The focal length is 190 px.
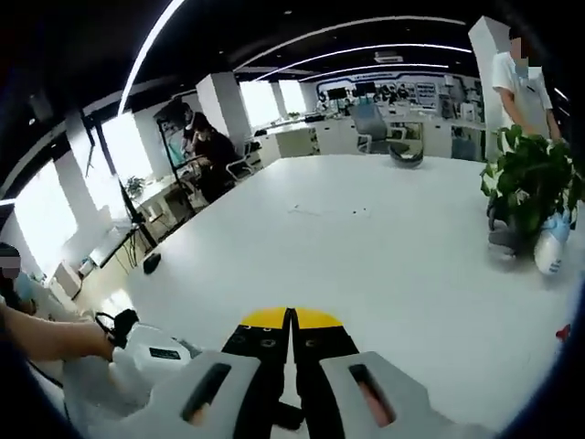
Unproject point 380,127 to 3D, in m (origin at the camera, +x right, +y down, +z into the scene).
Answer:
(1.068, -1.088, 1.932)

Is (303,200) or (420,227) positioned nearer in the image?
(420,227)

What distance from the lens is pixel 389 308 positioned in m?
0.269

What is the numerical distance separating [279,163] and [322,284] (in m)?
0.984

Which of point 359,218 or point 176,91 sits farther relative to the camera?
point 176,91

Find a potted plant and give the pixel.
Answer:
[535, 187]

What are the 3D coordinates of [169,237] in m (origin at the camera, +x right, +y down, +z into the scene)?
(-0.543, 0.083, 0.735)

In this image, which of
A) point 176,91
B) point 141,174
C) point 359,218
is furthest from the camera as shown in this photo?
point 176,91

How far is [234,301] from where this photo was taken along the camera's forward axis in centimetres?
37.3

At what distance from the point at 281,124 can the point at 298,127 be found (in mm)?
1214

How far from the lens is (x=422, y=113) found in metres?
2.046

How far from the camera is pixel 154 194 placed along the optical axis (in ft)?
6.150

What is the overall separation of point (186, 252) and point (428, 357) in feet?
2.311

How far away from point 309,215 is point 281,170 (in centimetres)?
55.4

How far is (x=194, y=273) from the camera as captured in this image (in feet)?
1.598

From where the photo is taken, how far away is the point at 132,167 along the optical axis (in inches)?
115.14

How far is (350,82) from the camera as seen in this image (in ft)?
15.708

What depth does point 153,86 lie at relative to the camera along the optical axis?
264.1 centimetres
